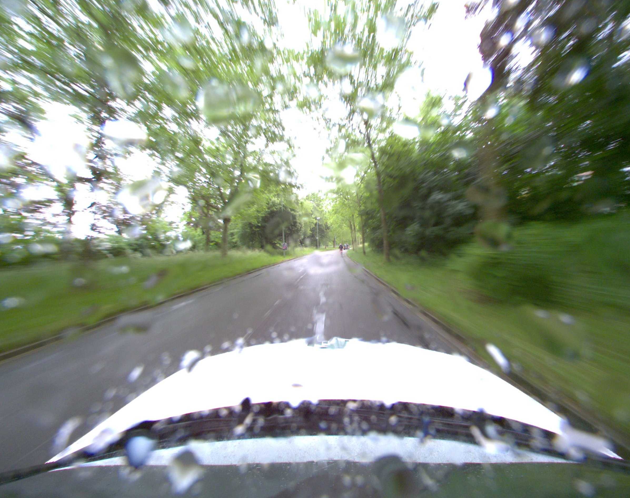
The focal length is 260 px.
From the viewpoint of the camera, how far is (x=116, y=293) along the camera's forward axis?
850cm

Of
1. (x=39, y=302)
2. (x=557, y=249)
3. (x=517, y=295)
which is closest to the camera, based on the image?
(x=517, y=295)

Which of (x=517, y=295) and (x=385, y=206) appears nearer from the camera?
(x=517, y=295)

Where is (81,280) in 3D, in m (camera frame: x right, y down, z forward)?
(-7.72, 1.03, 8.82)

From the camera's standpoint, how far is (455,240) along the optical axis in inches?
442

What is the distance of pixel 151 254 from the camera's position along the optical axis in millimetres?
34071

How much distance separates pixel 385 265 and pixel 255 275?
7623mm

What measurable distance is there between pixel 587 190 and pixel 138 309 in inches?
679

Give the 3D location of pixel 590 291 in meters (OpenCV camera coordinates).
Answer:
(4.83, 0.74, 4.28)

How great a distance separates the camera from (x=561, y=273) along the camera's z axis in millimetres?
5221

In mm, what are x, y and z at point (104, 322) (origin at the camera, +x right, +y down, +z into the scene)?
(-4667, 1618, 5925)

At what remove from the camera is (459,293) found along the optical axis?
6.55m

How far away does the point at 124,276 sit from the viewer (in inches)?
410

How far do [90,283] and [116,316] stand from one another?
3.92 m

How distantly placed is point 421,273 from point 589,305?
17.5 feet

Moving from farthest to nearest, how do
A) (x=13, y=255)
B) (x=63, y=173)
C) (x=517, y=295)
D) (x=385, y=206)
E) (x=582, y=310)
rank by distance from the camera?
(x=13, y=255) → (x=385, y=206) → (x=63, y=173) → (x=517, y=295) → (x=582, y=310)

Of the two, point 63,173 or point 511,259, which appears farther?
point 63,173

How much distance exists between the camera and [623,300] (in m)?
3.84

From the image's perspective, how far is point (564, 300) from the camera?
15.2ft

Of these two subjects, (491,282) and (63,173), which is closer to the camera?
(491,282)

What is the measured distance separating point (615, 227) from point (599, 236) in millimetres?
688

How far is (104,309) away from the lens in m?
6.57

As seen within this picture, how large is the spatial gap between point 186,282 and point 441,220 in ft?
40.0
